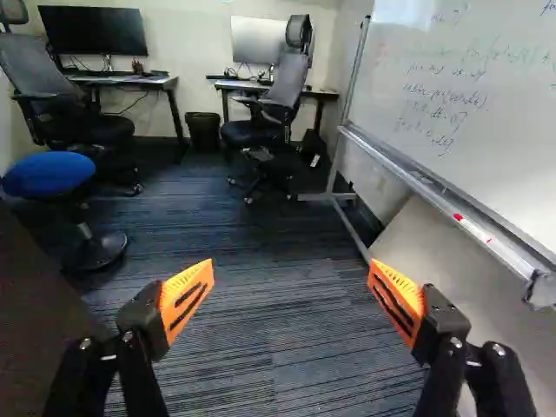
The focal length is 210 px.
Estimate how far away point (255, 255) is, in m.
1.357
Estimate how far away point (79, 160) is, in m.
0.909
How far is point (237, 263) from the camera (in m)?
1.294
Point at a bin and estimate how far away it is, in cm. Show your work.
Position in the image: (203, 132)
Edge pixels: (202, 112), (202, 152)
Apparent span = 152 − 112 = 40 px
True span ≈ 46.0 cm
Distance = focal length × true span ÷ apparent span = 210 × 46.0 ÷ 40 = 241.5 cm
